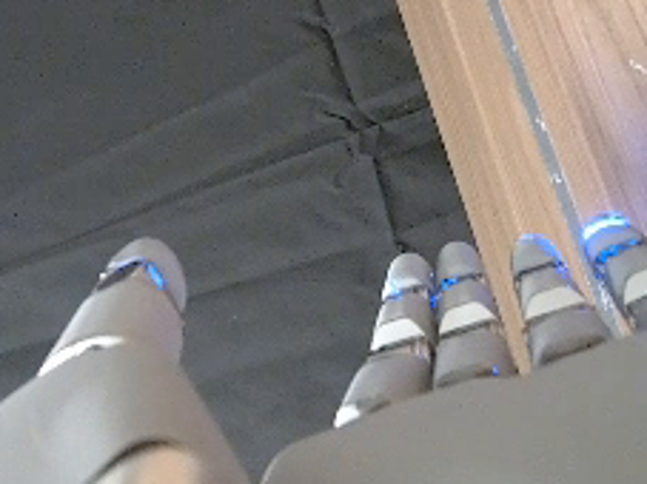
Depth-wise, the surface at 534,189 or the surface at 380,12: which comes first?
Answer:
The surface at 534,189 is in front.
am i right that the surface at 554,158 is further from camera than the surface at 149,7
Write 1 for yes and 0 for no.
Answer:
0
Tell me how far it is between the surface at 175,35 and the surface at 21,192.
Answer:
Around 25.6 centimeters, point to point.
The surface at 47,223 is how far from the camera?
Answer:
I'd estimate 73.6 centimeters.
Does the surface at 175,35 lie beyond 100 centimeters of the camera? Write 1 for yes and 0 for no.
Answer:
0
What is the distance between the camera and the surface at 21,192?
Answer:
74.9 centimeters from the camera.
